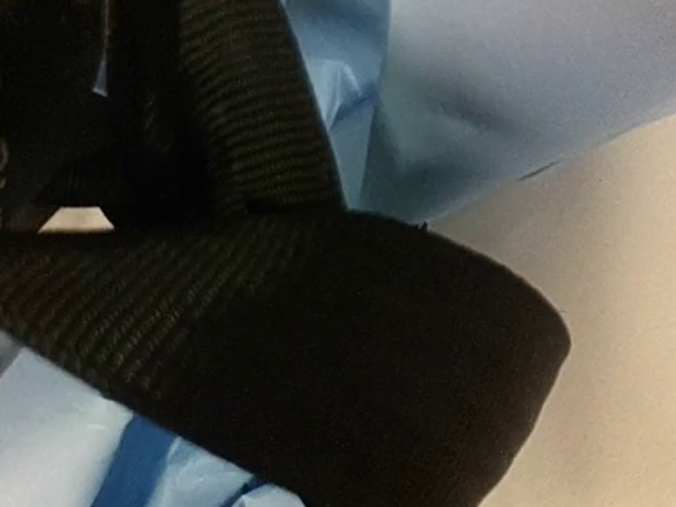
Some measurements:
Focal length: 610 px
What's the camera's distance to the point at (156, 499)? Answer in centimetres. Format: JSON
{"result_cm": 14.5}

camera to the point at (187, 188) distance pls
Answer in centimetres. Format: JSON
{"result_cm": 6.7}

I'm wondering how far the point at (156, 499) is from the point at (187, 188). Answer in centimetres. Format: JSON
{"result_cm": 11.0}

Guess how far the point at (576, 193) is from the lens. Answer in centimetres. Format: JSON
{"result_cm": 16.0}

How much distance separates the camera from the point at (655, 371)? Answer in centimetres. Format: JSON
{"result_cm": 14.7}

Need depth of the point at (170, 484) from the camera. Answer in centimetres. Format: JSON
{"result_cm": 14.5}

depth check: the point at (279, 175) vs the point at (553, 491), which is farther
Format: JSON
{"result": "point at (553, 491)"}

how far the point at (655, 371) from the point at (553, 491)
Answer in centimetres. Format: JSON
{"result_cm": 4.2}

